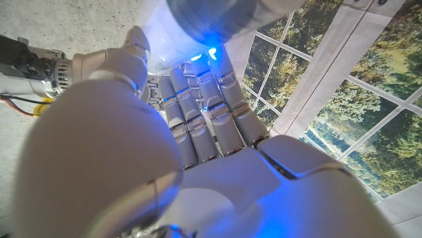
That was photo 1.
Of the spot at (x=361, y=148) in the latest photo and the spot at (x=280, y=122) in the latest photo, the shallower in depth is the spot at (x=361, y=148) in the latest photo.
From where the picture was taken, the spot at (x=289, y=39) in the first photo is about 47.0 cm away.
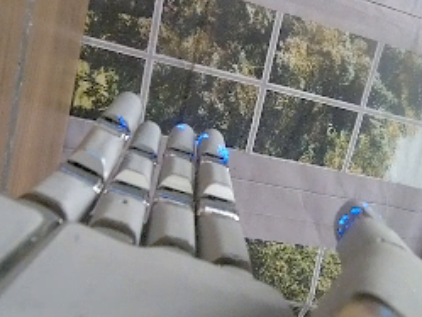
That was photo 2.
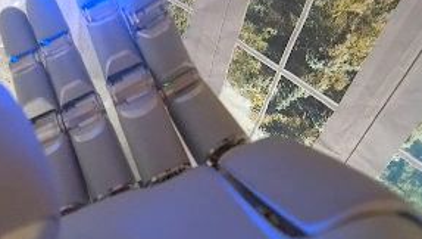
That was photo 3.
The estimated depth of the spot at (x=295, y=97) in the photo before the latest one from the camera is 66.3 cm.
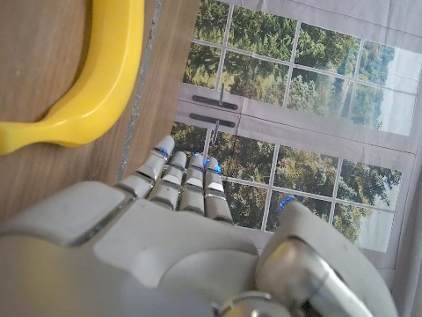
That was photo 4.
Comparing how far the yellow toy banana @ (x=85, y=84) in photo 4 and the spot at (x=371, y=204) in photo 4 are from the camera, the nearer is the yellow toy banana @ (x=85, y=84) in photo 4.
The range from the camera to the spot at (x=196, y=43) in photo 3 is 83.2 cm.
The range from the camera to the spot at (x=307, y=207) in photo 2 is 71.7 cm.
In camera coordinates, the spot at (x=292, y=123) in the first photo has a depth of 52.9 cm.
